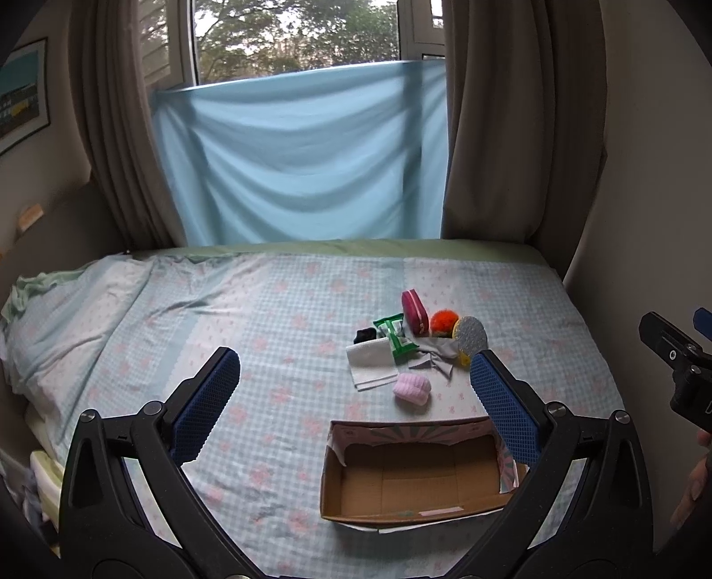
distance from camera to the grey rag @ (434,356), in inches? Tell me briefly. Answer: Estimated at 23.2 inches.
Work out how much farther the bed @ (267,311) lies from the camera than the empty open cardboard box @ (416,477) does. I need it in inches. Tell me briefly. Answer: About 13.6 inches.
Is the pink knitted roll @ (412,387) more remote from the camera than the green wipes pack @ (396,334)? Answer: No.
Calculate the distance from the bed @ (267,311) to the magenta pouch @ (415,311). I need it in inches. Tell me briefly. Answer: Around 15.7 inches, point to point.
